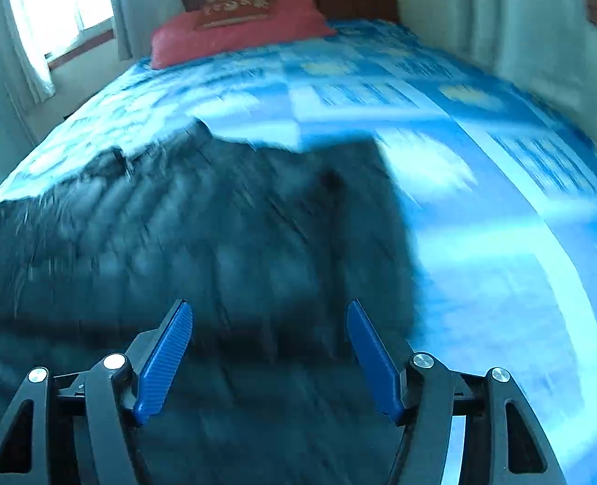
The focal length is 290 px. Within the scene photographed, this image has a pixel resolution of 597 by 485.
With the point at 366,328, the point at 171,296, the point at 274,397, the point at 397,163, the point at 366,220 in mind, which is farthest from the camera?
the point at 397,163

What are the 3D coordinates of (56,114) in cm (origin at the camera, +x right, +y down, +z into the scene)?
(-175.0, -94.3, 136.9)

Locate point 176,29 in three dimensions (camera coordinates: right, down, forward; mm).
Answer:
(-526, -967, 941)

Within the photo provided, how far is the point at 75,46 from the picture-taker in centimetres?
110.4

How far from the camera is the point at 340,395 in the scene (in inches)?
5.48

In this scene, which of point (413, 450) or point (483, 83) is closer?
point (413, 450)

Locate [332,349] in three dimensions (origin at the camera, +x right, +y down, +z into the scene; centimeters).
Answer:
(2.0, 6.1, 15.6)

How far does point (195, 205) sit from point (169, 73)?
0.878 metres

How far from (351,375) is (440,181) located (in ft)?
0.726

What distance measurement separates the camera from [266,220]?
22.8cm

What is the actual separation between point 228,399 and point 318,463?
0.062 metres

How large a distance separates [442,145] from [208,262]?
309mm

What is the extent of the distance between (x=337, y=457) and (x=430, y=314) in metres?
0.113

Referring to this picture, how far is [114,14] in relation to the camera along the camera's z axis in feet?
3.053

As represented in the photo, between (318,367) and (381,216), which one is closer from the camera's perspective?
(318,367)

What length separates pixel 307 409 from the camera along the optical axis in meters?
0.135

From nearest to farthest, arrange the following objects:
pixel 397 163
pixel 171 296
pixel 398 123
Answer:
pixel 171 296
pixel 397 163
pixel 398 123

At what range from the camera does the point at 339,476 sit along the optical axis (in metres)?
0.107

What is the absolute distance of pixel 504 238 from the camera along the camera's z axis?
21.3 cm

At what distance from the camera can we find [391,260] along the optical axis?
0.628ft

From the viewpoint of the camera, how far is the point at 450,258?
0.685 ft

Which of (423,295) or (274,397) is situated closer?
(274,397)
